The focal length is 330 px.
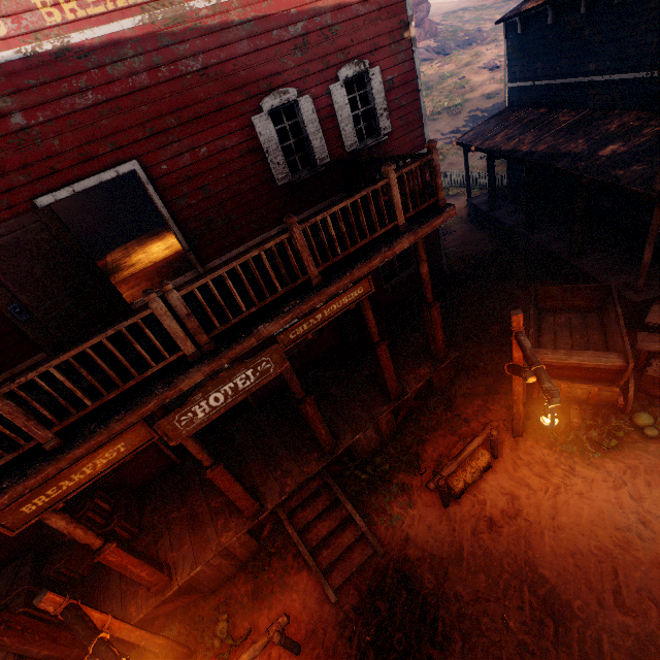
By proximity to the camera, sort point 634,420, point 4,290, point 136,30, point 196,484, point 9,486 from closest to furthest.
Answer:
point 9,486 → point 4,290 → point 136,30 → point 634,420 → point 196,484

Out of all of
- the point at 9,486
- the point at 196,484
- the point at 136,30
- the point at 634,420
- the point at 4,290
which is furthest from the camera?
the point at 196,484

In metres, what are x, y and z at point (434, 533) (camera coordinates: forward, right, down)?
(6.34, 2.01, 3.91)

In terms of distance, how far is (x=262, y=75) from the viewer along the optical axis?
6.57 metres

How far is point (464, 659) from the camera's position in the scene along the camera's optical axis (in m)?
4.95

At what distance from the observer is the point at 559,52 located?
10.4m

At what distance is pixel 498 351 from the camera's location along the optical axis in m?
9.18

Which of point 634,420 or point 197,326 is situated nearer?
point 197,326

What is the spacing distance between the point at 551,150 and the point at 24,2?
38.2 feet

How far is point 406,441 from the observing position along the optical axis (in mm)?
7973

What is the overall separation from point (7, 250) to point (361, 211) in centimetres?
540

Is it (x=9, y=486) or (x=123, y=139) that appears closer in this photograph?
(x=9, y=486)

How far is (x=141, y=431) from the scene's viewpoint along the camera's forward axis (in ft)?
14.7

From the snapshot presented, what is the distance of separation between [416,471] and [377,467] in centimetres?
85

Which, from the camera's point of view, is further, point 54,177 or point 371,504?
point 371,504

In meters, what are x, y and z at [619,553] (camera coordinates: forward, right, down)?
(5.30, 4.65, 3.59)

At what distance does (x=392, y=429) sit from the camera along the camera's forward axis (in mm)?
8125

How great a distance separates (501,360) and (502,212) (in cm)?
769

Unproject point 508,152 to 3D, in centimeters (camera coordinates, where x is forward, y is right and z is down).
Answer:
(1078, 585, -581)

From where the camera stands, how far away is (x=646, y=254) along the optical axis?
747 cm

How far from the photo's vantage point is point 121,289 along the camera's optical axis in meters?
8.28

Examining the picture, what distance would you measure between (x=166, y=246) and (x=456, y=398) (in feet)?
31.6

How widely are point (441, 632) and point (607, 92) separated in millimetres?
13399
